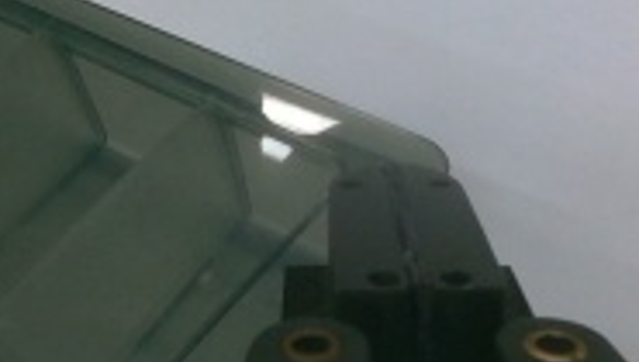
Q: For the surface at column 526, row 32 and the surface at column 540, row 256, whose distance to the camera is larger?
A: The surface at column 526, row 32
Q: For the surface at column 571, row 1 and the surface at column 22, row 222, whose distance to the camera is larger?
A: The surface at column 571, row 1
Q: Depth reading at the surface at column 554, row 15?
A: 22.1 centimetres
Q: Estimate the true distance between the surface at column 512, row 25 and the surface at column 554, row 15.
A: 1.3 centimetres
